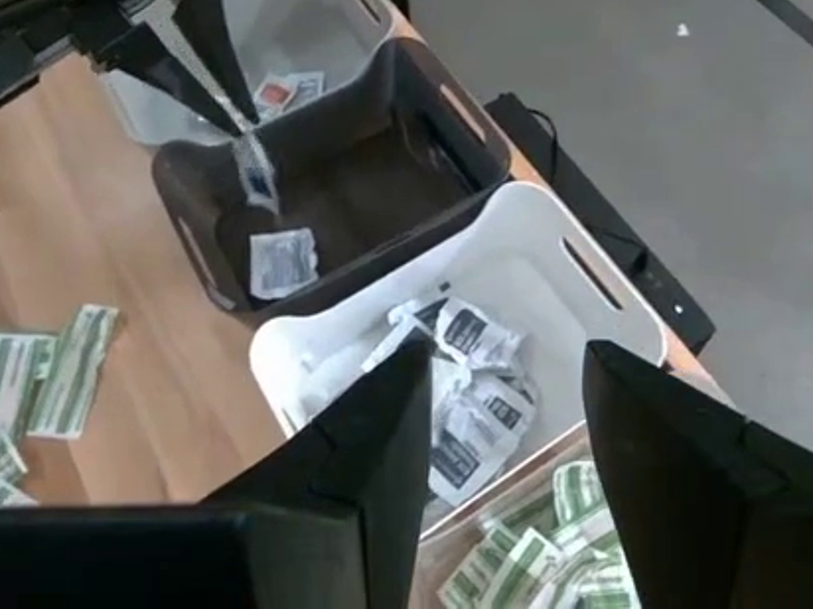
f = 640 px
Approach-axis distance from fingertips to the dark bin at (389, 154), please. Report lengths in mm.
Answer: 386
How far is the dark bin at (389, 154) displaced sideways from the gripper fingers? Report lengths in mm. Positive means left.
Answer: 62
